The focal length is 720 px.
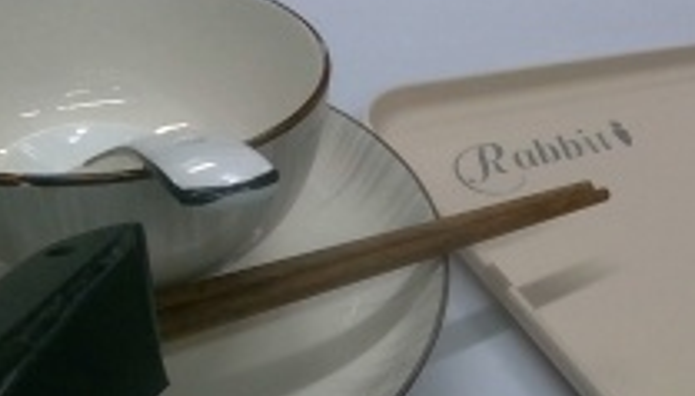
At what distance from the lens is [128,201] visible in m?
0.144

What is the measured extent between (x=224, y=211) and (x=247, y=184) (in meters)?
0.041

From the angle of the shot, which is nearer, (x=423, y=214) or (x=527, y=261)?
(x=423, y=214)

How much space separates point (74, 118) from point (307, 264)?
93 mm

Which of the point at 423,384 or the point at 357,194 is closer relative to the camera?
the point at 423,384

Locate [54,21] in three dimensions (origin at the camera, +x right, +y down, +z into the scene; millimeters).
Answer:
(-85, -52, 223)

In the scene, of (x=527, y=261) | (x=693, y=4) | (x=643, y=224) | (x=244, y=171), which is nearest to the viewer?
(x=244, y=171)

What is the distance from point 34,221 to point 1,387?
0.084 metres

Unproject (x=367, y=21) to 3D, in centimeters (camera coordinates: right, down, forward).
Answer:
(1.2, -9.4, 38.5)

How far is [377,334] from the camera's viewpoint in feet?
0.650

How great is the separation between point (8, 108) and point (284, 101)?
3.21 inches

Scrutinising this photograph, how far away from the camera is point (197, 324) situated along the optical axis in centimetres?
16.9

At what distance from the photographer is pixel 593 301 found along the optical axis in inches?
9.19

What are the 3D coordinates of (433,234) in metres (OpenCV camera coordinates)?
(0.024, 0.010, 0.197)

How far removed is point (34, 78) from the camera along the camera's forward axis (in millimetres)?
222

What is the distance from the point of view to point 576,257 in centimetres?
25.0

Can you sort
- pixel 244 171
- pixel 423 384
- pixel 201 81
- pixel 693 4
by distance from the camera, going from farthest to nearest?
pixel 693 4, pixel 201 81, pixel 423 384, pixel 244 171

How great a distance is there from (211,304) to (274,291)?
15mm

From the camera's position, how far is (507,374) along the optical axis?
0.209 meters

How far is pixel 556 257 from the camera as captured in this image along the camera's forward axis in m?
0.249

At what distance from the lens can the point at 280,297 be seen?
0.177 meters

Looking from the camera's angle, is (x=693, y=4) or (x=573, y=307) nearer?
(x=573, y=307)

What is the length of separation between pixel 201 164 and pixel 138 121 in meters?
0.110
